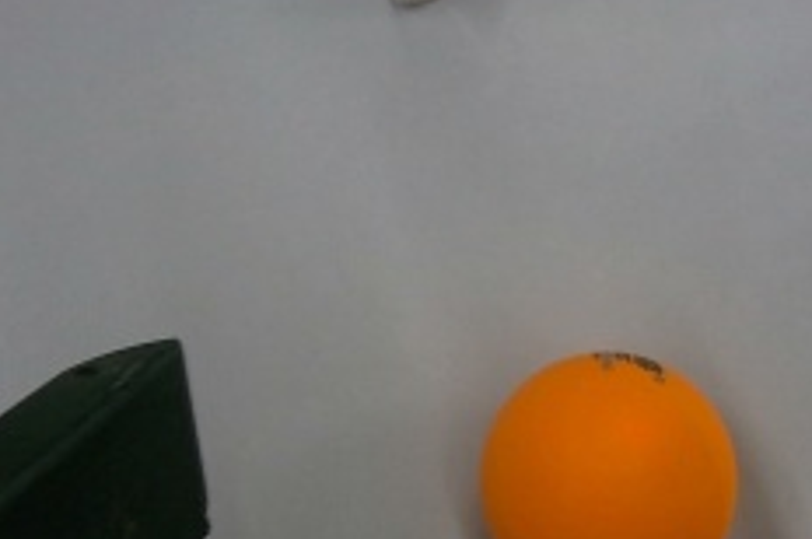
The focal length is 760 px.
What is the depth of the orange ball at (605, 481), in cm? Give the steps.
Actual size: about 3.8 cm
Edges: (481, 481), (736, 481)
Size in the image = 736 - 481 = 255 px
Distance from the camera = focal length * actual size / size in the image = 760 * 3.8 / 255 = 11.3 cm
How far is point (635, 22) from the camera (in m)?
0.172
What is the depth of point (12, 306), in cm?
15.7
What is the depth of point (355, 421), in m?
0.146
